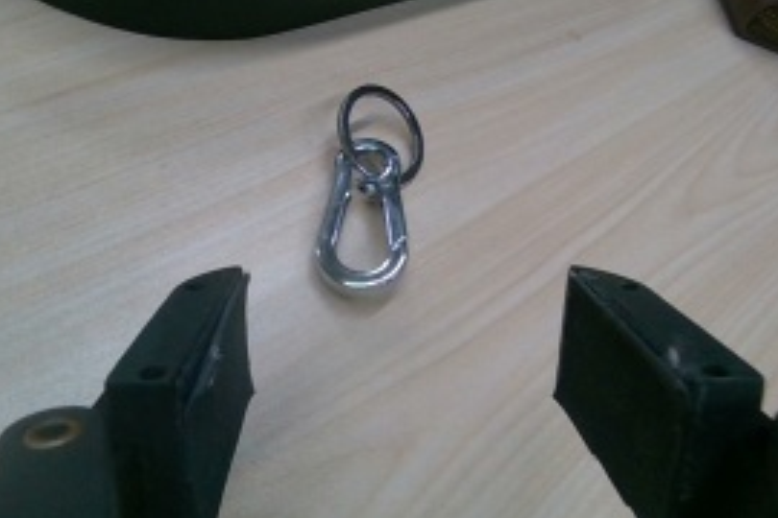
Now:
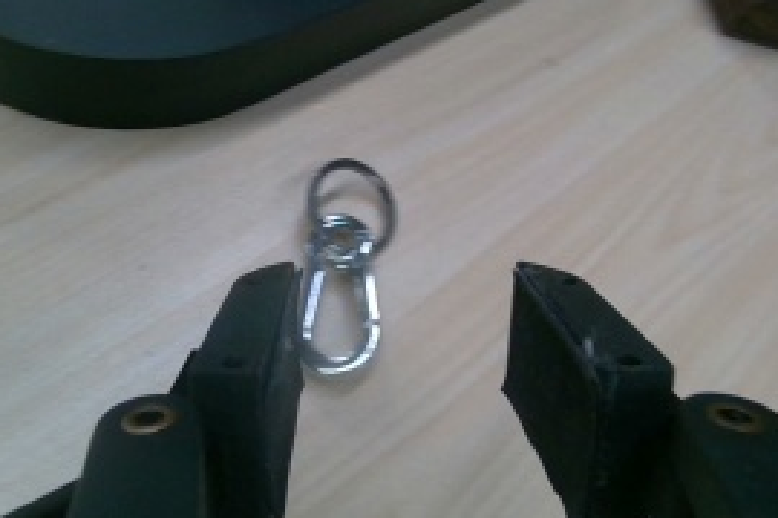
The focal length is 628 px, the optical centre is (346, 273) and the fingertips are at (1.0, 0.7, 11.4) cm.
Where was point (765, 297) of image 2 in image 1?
out of view
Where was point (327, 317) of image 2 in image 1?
[350, 236]
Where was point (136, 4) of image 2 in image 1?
out of view
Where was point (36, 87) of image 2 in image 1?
out of view
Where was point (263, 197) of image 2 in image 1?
[291, 117]
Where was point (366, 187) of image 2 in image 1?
[396, 119]
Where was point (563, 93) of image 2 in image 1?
[586, 65]
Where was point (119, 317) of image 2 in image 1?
[135, 213]
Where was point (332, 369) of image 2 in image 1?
[358, 283]
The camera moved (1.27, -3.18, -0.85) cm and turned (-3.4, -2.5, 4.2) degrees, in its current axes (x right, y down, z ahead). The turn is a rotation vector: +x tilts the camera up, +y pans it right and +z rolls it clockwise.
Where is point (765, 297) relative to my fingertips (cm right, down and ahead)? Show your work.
Match in image 1: out of view, so can't triangulate
Depth ~ 21.7 cm
Right of the camera = (x - centre x) * depth / focal length = (765 - 346) * 21.7 / 628 = 14.5 cm
Down from the camera = (y - centre y) * depth / focal length = (297 - 273) * 21.7 / 628 = 0.8 cm
Offset = (right, down, depth) - fingertips = (14.5, 0.8, 21.7) - (1.0, 0.7, 11.4) = (13.5, 0.1, 10.3) cm
Would the fingertips close on that exact spot? no
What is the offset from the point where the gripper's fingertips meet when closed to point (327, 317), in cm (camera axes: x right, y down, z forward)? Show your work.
Match in image 1: (350, 236)
Lens distortion: small
Corrected for the turn = (350, 236) rotated by (3.4, 2.5, -4.2) degrees = (373, 197)
Shift in y = 197 - 317 = -120 px
Pixels from centre = 197 - 273 = -76 px
Depth = (focal length * move down - pixels from centre * move ahead) / shift = (628 * (-3.18) - (-76) * (-0.85)) / (-120) = (-1997.04 - 64.6) / (-120) = -2061.64 / (-120) = 17.2 cm
Right of the camera = (x - centre x) * depth / focal length = (327 - 346) * 17.2 / 628 = -0.5 cm
Down from the camera = (y - centre y) * depth / focal length = (317 - 273) * 17.2 / 628 = 1.2 cm
Offset = (right, down, depth) - fingertips = (-0.5, 1.2, 17.2) - (1.0, 0.7, 11.4) = (-1.5, 0.5, 5.8) cm
Would the fingertips close on that exact spot? no
